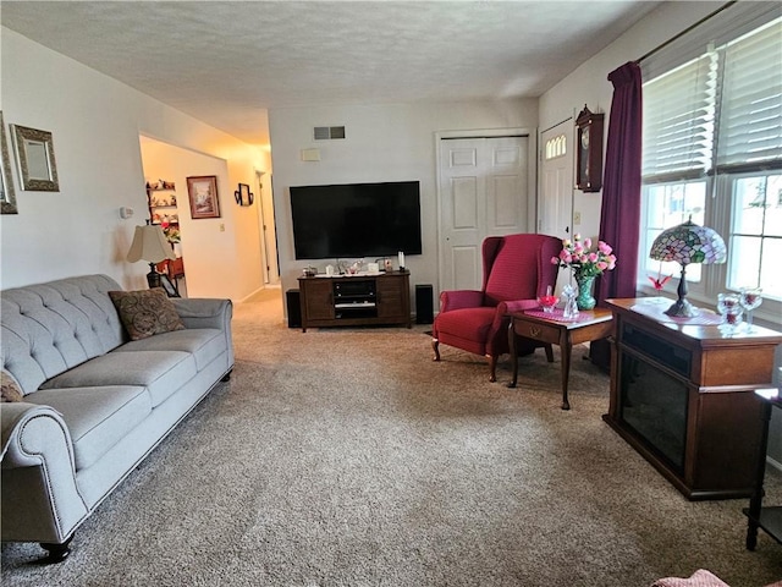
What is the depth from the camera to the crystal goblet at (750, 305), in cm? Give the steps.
Edges: (748, 288), (749, 327)
True span parallel to the image plane ~ 16.5 cm
Span in pixels = sqrt((749 - 748)**2 + (327 - 288)**2) = 39 px
Focal length ~ 470 px
Distance = focal length * true span / span in pixels = 470 * 16.5 / 39 = 198.8 cm
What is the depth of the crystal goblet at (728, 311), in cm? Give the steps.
Edges: (728, 292), (733, 334)
True span parallel to the image plane ~ 18.2 cm
Span in pixels = sqrt((733 - 728)**2 + (334 - 292)**2) = 42 px
Distance = focal length * true span / span in pixels = 470 * 18.2 / 42 = 203.7 cm
